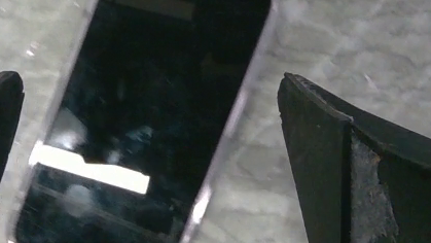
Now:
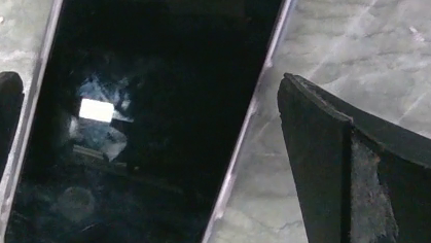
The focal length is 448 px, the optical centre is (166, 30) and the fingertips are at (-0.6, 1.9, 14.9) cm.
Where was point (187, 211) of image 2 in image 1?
[168, 215]
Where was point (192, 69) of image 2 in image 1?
[182, 92]
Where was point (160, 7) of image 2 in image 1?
[161, 40]
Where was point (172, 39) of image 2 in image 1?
[168, 66]
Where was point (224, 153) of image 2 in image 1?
[203, 167]
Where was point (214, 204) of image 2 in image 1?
[191, 209]
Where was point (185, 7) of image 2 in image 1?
[181, 41]
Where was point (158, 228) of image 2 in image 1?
[143, 228]
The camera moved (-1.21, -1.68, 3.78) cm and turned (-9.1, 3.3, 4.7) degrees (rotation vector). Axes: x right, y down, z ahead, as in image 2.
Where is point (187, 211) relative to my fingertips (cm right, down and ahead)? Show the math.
Same point in image 1: (168, 215)
Lens distortion: small
With the camera's turn undone = (168, 215) rotated by (9.1, -3.3, -4.7) degrees = (154, 137)
Disparity in y = 137 - 211 = -74 px
Pixels from centre = 137 - 30 = 107 px
Depth = (focal length * move down - pixels from centre * move ahead) / disparity = (448 * (-1.68) - 107 * 3.78) / (-74) = (-752.64 - 404.46) / (-74) = -1157.1 / (-74) = 15.6 cm
Right of the camera = (x - centre x) * depth / focal length = (187 - 166) * 15.6 / 448 = 0.7 cm
Down from the camera = (y - centre y) * depth / focal length = (211 - 30) * 15.6 / 448 = 6.3 cm
From the fingertips = (right, down, depth) - fingertips = (0.7, 6.3, 15.6) - (-0.6, 1.9, 14.9) = (1.3, 4.4, 0.7) cm
Between the fingers? no
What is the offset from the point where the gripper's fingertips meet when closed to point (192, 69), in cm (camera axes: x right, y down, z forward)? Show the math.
Same point in image 1: (182, 92)
Lens distortion: small
With the camera's turn undone = (182, 92) rotated by (9.1, -3.3, -4.7) degrees = (158, 20)
Disparity in y = 20 - 69 = -49 px
Pixels from centre = 20 - 30 = -10 px
Depth = (focal length * move down - pixels from centre * move ahead) / disparity = (448 * (-1.68) - (-10) * 3.78) / (-49) = (-752.64 - (-37.8)) / (-49) = -714.84 / (-49) = 14.6 cm
Right of the camera = (x - centre x) * depth / focal length = (192 - 166) * 14.6 / 448 = 0.8 cm
Down from the camera = (y - centre y) * depth / focal length = (69 - 30) * 14.6 / 448 = 1.3 cm
From the fingertips = (right, down, depth) - fingertips = (0.8, 1.3, 14.6) - (-0.6, 1.9, 14.9) = (1.4, -0.6, -0.3) cm
Between the fingers? yes
